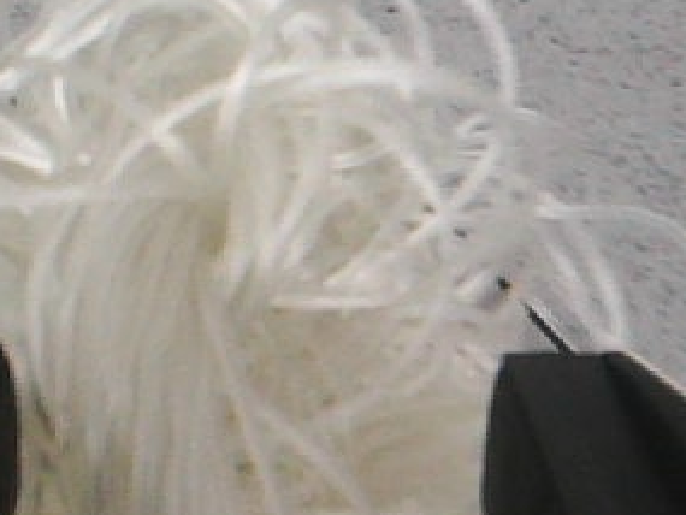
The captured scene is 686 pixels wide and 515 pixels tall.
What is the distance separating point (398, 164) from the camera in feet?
0.506

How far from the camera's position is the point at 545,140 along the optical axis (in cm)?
29.7

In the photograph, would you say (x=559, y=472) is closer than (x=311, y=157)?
Yes

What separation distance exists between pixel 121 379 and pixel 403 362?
0.036 metres

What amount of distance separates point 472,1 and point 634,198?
0.221ft

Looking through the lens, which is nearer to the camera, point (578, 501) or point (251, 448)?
point (578, 501)

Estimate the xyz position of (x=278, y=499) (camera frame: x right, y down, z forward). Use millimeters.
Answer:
(-8, 28, 140)

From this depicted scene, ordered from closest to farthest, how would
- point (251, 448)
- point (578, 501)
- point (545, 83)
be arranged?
point (578, 501), point (251, 448), point (545, 83)

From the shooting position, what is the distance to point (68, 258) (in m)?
0.139

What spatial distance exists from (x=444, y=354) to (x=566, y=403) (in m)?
0.047

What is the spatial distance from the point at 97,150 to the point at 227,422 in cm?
3.7

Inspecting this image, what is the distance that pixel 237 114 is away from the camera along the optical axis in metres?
0.146

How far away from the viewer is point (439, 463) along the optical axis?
151 millimetres

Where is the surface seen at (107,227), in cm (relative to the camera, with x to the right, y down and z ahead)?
(-2.8, -0.4, 14.0)

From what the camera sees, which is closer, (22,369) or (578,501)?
(578,501)

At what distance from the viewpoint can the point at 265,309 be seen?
0.467 ft

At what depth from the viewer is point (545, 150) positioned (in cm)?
29.6

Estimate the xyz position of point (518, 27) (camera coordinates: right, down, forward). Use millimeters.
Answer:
(47, -61, 315)

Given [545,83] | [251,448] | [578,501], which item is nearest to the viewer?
[578,501]

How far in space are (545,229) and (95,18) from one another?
15.6 cm

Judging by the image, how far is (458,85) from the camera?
10.04 inches

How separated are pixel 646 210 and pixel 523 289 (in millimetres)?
41

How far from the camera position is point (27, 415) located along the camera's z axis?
0.446 ft
